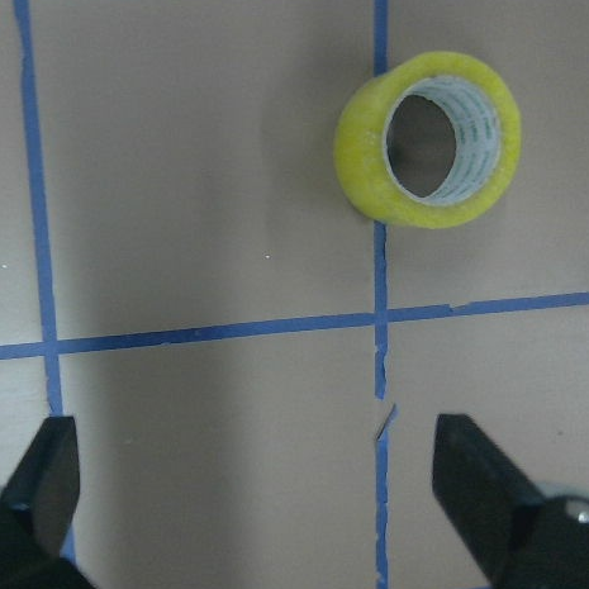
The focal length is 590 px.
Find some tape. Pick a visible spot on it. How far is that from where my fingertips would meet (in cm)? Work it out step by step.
Where the fingertips would meet: at (254, 431), depth ≈ 15.9 cm
Tape: at (470, 93), depth ≈ 37.8 cm
Forward = object depth − fingertip depth = 37.8 − 15.9 = 21.9 cm
Right of the fingertips ≈ 15.4 cm
Down from the fingertips ≈ -16.3 cm
Total distance = √(forward² + right² + down²) = √(21.9² + 15.4² + (-16.3)²) = 31.3 cm
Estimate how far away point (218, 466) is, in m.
0.441
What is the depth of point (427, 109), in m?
0.421
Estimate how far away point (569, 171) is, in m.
0.446
